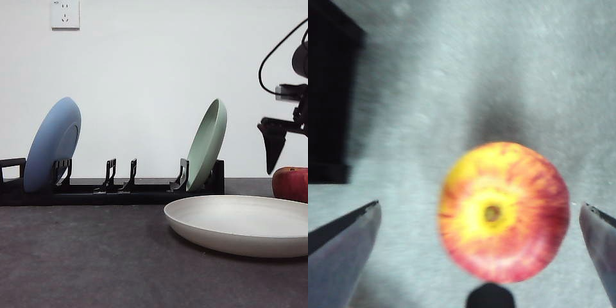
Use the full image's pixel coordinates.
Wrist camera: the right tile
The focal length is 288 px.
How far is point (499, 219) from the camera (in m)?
0.14
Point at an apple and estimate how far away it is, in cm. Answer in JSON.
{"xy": [502, 212], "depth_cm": 13.9}
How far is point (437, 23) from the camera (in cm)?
22.3
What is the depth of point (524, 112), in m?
0.20
